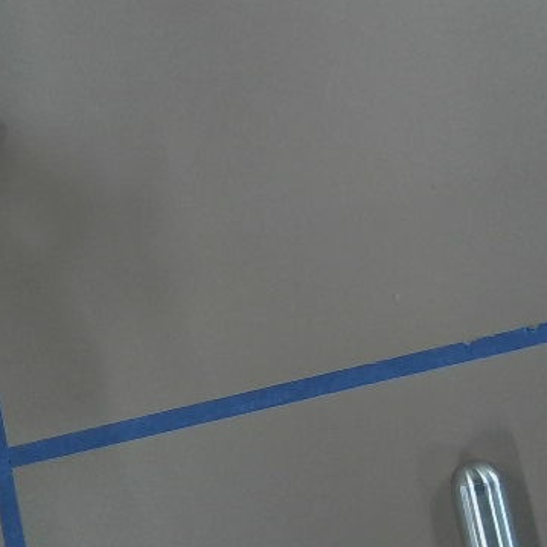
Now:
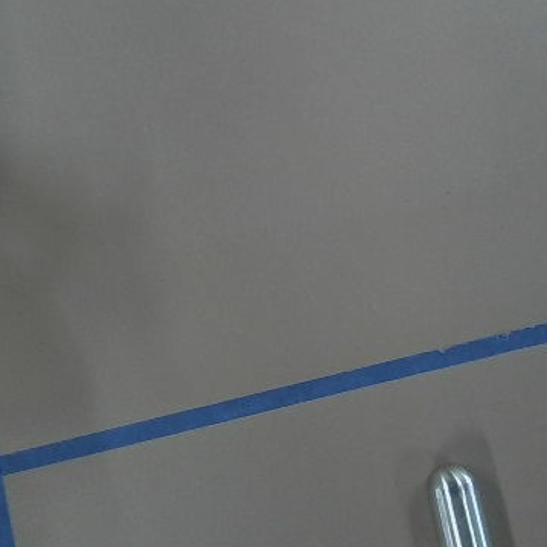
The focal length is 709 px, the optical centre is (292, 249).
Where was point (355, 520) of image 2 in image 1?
[376, 517]
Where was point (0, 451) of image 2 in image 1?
[10, 443]
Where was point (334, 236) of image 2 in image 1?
[356, 224]
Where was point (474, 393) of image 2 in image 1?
[500, 388]
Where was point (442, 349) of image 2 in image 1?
[468, 342]
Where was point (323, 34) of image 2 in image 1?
[347, 13]
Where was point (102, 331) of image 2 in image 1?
[116, 320]
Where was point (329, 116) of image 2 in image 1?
[352, 99]
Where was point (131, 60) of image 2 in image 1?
[147, 38]
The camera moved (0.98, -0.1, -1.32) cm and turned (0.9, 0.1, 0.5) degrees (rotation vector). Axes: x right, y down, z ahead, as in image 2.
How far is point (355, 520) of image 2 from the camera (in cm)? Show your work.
Same point in image 1: (376, 517)
Lens distortion: small
With the camera's turn undone = (376, 517) rotated by (-0.9, -0.1, -0.5) degrees = (378, 529)
Shift in x = 378 - 355 = 23 px
Pixels from centre = 378 - 292 = 86 px
Depth = (focal length · move right - pixels from centre · move ahead) / shift = (709 · 0.98 - 86 · (-1.32)) / 23 = (694.82 - (-113.52)) / 23 = 808.34 / 23 = 35.1 cm
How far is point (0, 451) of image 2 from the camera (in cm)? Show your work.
Same point in image 1: (10, 443)
Lens distortion: small
With the camera's turn undone = (10, 443) rotated by (-0.9, -0.1, -0.5) degrees = (9, 458)
Shift in x = 9 - 0 = 9 px, too small to triangulate
Estimated depth ≈ 35.8 cm
